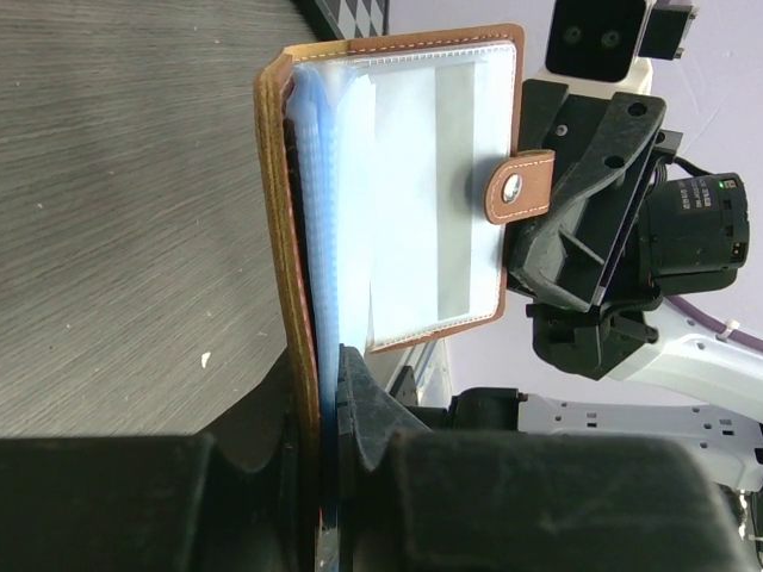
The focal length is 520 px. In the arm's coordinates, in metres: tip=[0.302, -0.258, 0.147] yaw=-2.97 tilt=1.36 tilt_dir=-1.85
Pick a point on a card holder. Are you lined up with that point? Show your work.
Card holder: at (382, 203)
Going straight down, the gripper lands at: (23, 361)
Gap right in the image ~ 0.004 m
Gap up in the image ~ 0.043 m
Image right, in the arm's axes = (cos(yaw), sin(yaw)) = (cos(-2.97), sin(-2.97)) = (-0.985, -0.171)
Image up, in the arm's axes = (-sin(yaw), cos(yaw)) = (0.171, -0.985)
Move = gap right * image right + gap up * image up = 0.004 * (-0.985, -0.171) + 0.043 * (0.171, -0.985) = (0.003, -0.043) m
Target = tip + move = (0.302, -0.258) + (0.003, -0.043) = (0.305, -0.301) m
Length of the move = sqrt(0.003**2 + (-0.043)**2) = 0.043 m
Lined up (within 0.02 m)? 0.043 >= 0.02, so no
